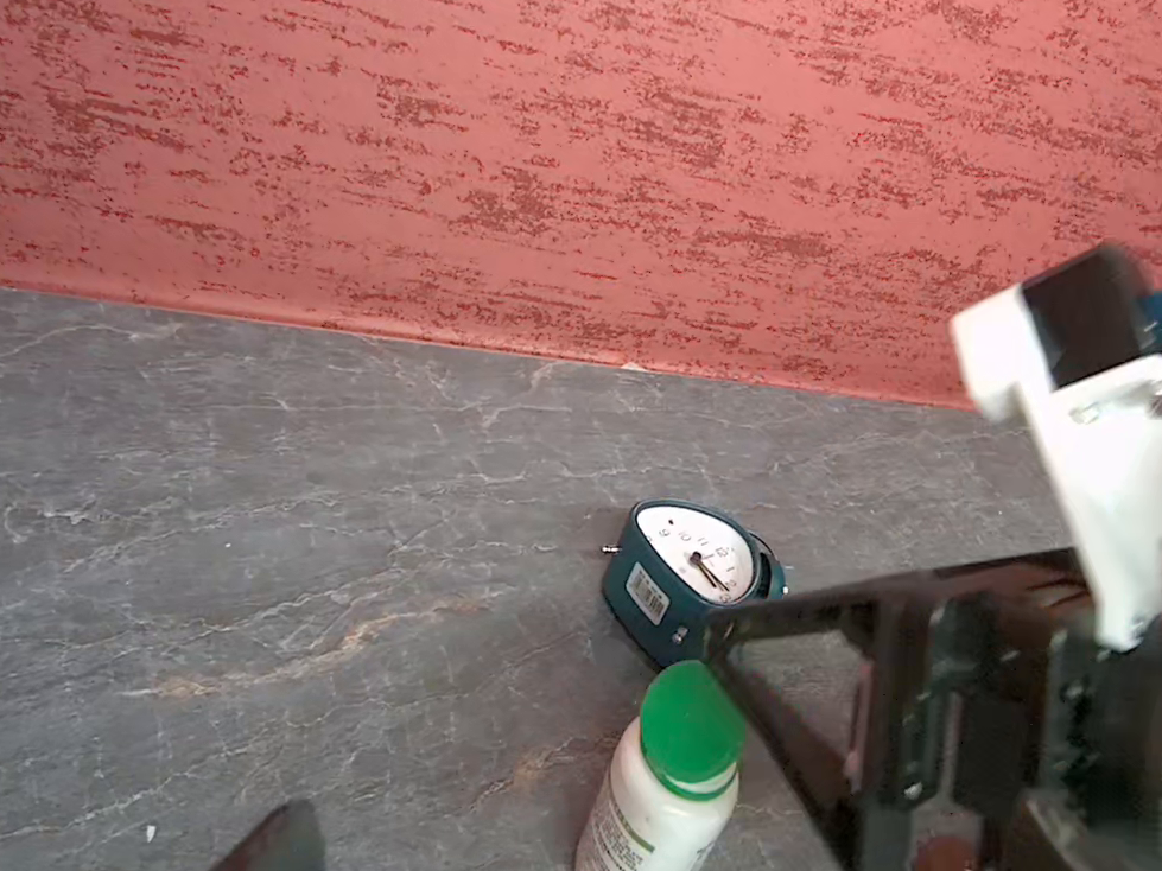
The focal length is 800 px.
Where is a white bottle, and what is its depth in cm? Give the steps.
Position in the image: (673, 779)
Endpoints: (608, 775), (723, 824)
Apparent span = sqrt((723 - 608)**2 + (824 - 775)**2) = 125 px
Physical span ~ 4.6 cm
Depth = focal length * physical span / apparent span = 800 * 4.6 / 125 = 29.4 cm
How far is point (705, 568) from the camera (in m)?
0.464
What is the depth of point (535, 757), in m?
0.398
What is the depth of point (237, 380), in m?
0.551
